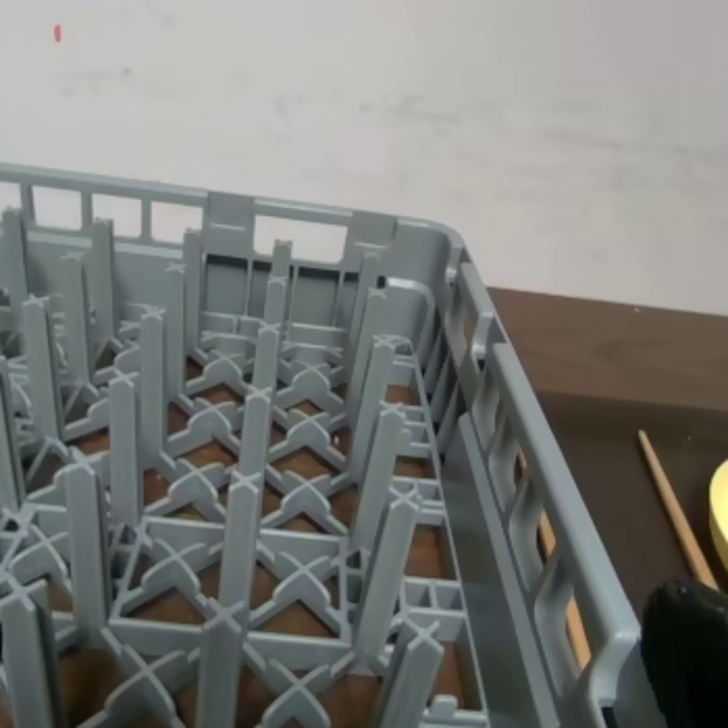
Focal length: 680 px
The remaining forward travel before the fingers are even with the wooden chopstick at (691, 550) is 7.9 in.
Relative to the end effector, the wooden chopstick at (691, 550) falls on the right.
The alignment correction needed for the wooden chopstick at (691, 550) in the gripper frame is 7.6 in right and 6.3 in down.
